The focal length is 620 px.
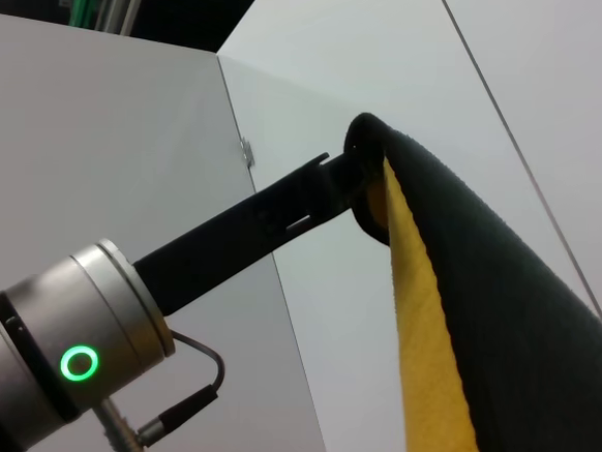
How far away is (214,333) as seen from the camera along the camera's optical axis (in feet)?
2.480

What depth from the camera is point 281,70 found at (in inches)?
33.99

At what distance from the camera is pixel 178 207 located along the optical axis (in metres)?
0.820

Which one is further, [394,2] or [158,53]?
[158,53]

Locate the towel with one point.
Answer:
(424, 317)

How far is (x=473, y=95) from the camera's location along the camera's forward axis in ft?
1.925

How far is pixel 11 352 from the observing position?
8.90 inches

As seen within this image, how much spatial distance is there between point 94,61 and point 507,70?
55.9 cm

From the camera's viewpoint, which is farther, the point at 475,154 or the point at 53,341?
the point at 475,154

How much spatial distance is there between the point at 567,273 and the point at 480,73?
19.9cm

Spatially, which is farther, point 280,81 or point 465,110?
point 280,81

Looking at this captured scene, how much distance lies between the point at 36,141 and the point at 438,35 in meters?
0.475

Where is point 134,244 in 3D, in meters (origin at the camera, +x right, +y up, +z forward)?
(-0.201, -0.023, 0.757)

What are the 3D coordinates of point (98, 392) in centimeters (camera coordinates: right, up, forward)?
(-7.7, -6.4, 24.0)

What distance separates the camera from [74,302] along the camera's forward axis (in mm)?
238

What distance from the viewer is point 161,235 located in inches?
30.88

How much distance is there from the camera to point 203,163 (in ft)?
2.895

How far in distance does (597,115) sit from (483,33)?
0.142 m
